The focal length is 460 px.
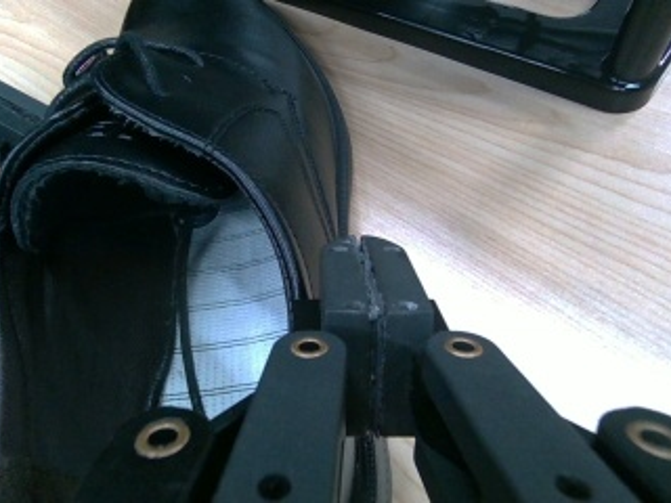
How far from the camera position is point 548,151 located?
188 millimetres

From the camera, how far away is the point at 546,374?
15.4cm

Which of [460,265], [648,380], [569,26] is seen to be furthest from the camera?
[569,26]

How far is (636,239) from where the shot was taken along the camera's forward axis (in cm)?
16.6

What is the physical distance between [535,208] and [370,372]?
0.13 meters

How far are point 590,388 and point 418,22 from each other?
6.94 inches

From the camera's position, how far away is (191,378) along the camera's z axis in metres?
0.18

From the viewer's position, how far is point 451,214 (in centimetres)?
18.6

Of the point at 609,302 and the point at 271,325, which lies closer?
the point at 609,302

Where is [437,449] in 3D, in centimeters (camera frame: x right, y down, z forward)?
(1.6, 3.0, 7.0)

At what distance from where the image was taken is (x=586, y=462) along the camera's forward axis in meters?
0.05

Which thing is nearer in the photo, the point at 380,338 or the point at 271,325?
the point at 380,338

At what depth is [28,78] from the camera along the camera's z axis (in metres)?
0.29

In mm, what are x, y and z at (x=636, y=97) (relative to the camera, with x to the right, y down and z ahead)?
(118, -61, 181)

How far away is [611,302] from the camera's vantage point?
0.16 meters

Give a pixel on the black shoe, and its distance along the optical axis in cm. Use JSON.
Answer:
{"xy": [141, 315], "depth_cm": 18.7}

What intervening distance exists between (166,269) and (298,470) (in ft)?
0.53

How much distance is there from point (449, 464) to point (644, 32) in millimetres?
170
